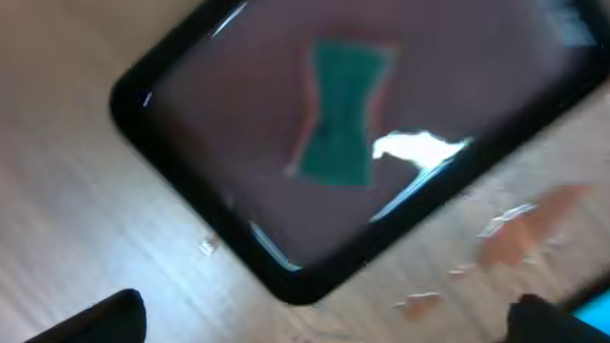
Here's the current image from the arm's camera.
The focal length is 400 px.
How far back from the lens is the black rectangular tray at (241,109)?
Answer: 27.9 centimetres
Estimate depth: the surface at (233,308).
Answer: 31.9 centimetres
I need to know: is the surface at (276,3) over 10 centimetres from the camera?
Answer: yes
